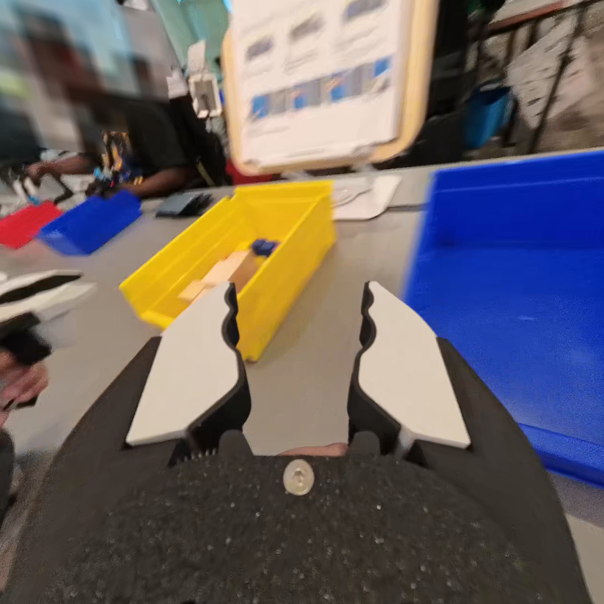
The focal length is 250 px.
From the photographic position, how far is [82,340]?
1.545 ft

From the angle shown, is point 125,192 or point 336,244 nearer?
point 336,244

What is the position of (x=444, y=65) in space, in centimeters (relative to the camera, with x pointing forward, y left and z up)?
(120.1, -67.6, 111.9)

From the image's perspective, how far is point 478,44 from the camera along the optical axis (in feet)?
4.007

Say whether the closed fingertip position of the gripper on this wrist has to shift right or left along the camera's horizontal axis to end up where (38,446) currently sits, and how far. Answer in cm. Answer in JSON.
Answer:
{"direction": "left", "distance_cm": 34.6}

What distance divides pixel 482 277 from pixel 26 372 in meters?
0.530

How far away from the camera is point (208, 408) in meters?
0.065

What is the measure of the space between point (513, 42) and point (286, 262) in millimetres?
3934

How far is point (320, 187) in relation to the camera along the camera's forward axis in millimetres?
397

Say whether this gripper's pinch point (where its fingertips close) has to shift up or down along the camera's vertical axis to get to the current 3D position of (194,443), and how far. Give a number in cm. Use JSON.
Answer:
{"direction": "down", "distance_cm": 4.5}

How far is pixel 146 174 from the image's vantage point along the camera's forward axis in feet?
4.175

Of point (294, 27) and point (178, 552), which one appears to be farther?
point (294, 27)

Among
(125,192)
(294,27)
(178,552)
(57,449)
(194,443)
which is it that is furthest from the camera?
(125,192)

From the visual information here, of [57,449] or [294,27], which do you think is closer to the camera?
[57,449]

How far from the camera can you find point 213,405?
6.6cm

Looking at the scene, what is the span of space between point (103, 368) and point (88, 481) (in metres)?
0.448

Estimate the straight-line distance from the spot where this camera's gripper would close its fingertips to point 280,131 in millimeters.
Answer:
406

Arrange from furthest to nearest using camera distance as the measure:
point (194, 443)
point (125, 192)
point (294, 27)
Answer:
1. point (125, 192)
2. point (294, 27)
3. point (194, 443)

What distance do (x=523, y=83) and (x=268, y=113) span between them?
2.068 meters

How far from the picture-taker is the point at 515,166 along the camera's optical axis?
0.934 ft

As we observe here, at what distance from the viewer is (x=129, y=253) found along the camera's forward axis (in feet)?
2.280

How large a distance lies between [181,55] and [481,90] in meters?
5.669

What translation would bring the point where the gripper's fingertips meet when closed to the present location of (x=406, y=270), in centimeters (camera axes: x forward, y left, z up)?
(21.7, -15.0, 3.5)

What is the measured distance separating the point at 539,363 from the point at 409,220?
11.22 inches

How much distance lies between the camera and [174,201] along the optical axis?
2.610 ft

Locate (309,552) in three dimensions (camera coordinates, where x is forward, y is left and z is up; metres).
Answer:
(0.041, -0.001, -0.040)

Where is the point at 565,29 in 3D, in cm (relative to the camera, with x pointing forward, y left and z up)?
(136.4, -141.9, 146.9)
